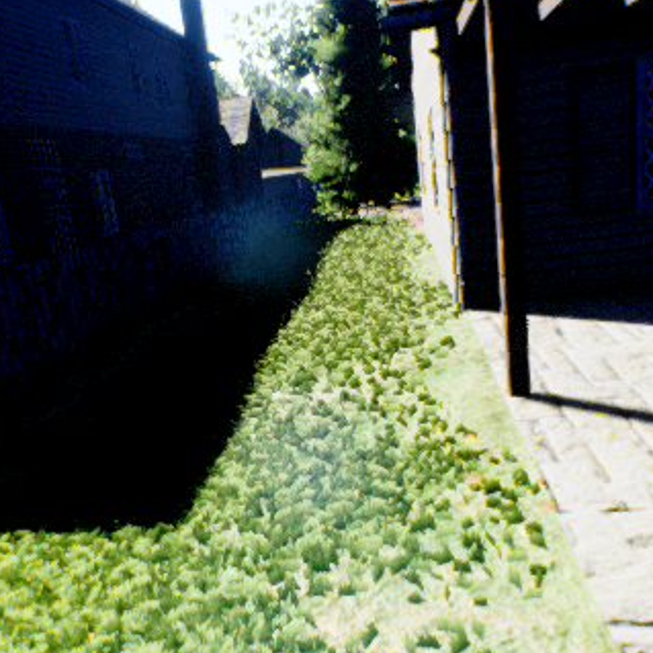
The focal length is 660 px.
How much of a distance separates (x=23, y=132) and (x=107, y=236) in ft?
12.3

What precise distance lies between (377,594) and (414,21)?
6.10m

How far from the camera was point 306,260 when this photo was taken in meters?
12.8

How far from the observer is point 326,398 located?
5542mm

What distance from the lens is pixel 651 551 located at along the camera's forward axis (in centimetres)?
312

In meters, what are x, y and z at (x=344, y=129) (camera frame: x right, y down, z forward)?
(0.87, -10.26, 34.50)

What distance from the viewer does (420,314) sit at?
8.06 metres

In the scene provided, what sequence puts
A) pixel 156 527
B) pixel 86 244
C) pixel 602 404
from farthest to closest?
pixel 86 244, pixel 602 404, pixel 156 527

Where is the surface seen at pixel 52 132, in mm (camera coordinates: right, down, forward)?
(-5975, -4219, 13906)

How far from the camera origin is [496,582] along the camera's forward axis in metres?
3.10

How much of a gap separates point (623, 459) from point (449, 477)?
1.03 metres

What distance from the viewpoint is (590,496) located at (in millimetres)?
3642

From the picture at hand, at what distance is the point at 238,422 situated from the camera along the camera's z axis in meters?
5.35

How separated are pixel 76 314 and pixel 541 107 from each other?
6.08 meters

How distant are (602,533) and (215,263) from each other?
1222 centimetres

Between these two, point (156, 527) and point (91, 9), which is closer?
point (156, 527)

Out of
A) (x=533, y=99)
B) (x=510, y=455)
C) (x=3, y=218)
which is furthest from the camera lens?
(x=3, y=218)

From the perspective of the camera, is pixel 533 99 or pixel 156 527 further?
pixel 533 99

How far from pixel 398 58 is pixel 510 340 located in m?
12.8

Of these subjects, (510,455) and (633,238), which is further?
(633,238)

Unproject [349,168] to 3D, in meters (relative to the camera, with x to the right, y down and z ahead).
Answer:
(1.10, -8.31, 34.83)

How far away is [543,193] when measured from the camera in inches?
309

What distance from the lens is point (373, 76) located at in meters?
35.3
